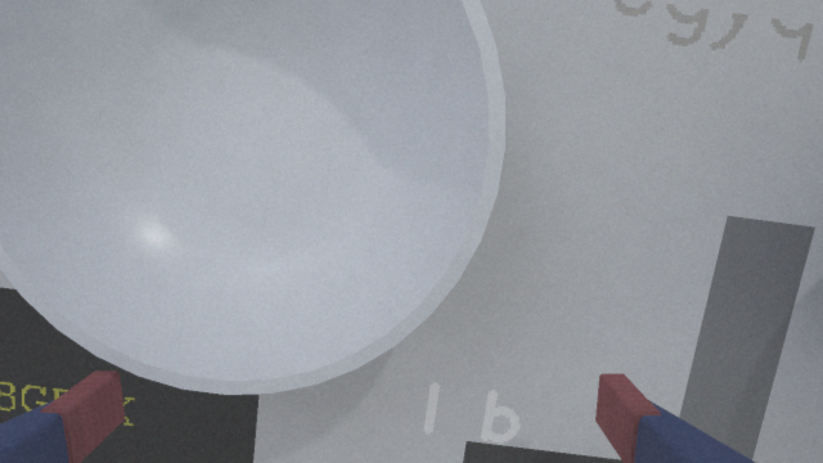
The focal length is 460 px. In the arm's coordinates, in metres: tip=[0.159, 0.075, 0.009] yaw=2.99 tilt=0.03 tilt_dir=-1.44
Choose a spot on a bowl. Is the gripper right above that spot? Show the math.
Bowl: pixel (244, 178)
Where the gripper would land: (371, 349)
Gap right in the picture ≈ -0.031 m
Gap up in the picture ≈ 0.046 m
Picture right, in the arm's axes = (cos(yaw), sin(yaw)) = (cos(2.99), sin(2.99)) = (-0.989, 0.151)
Picture up, in the arm's axes = (-sin(yaw), cos(yaw)) = (-0.151, -0.989)
Move = gap right × picture right + gap up × picture up = -0.031 × (-0.989, 0.151) + 0.046 × (-0.151, -0.989) = (0.024, -0.050) m
Goal = tip + move = (0.159, 0.075) + (0.024, -0.050) = (0.183, 0.025) m
Distance to move = √(0.024² + (-0.050)²) = 0.055 m
Lined up (within 0.02 m)? 0.055 ≥ 0.02, so no
